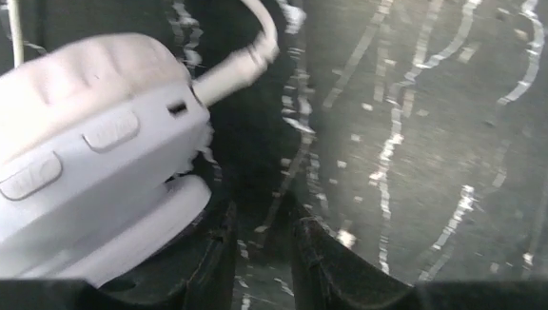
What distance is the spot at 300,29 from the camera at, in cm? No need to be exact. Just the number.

13

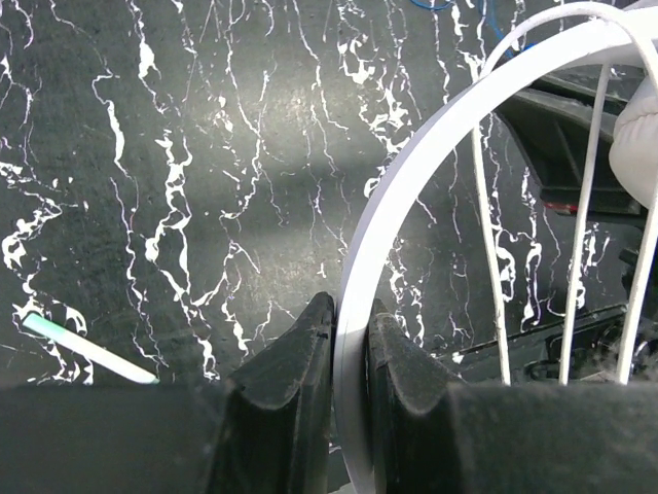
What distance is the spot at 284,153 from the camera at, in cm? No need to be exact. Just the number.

43

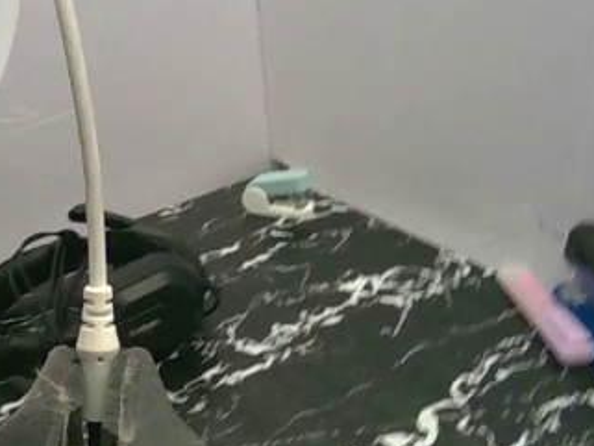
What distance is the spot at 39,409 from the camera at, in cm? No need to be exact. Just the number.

10

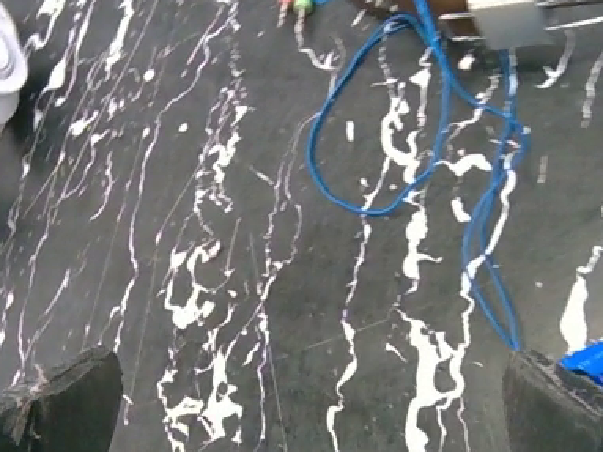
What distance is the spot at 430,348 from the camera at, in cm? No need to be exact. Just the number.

27

